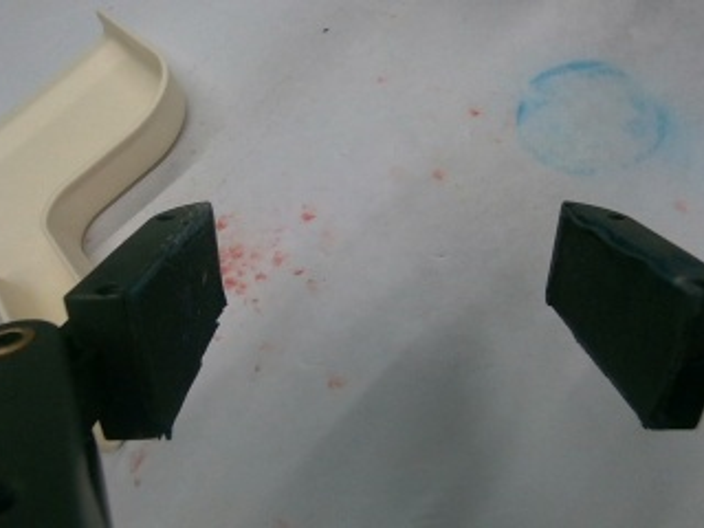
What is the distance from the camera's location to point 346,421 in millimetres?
128

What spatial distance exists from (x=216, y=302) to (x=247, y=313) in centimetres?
4.4

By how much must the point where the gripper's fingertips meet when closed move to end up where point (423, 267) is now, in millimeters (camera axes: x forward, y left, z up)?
(36, -15, -6)

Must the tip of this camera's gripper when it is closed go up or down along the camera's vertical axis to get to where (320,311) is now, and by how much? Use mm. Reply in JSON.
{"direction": "down", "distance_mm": 19}

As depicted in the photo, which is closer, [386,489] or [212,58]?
[386,489]

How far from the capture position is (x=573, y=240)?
0.310 feet

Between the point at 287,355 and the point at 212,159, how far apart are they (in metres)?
0.09

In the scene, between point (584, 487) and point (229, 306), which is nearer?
point (584, 487)

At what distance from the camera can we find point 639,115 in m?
0.15

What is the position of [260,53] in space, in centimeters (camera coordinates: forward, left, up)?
(21.1, 4.0, 9.3)

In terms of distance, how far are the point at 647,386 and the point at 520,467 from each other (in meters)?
0.05

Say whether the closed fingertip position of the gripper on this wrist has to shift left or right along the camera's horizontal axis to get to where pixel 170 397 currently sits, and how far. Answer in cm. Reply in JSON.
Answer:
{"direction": "left", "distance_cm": 3.8}

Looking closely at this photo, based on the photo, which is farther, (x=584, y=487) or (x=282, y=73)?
(x=282, y=73)

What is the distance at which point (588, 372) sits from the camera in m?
0.12

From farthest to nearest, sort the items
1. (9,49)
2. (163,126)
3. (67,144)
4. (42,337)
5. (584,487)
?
1. (9,49)
2. (67,144)
3. (163,126)
4. (584,487)
5. (42,337)

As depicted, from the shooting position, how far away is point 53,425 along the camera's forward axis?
5.7cm

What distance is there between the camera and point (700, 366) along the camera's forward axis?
71 millimetres

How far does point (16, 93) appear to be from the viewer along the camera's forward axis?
245mm

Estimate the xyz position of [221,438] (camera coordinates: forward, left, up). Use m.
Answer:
(0.134, 0.037, -0.049)

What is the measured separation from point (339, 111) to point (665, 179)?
0.11 m

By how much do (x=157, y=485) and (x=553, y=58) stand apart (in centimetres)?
18.9

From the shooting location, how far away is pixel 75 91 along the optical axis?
0.23 meters

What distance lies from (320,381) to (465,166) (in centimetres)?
8.3

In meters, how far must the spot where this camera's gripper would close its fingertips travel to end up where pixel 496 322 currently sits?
0.04

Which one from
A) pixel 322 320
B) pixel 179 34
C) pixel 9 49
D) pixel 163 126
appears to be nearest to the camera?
pixel 322 320

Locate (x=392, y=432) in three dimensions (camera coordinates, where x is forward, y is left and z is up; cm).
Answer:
(12.4, -1.1, -4.4)

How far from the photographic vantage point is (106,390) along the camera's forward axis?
77 millimetres
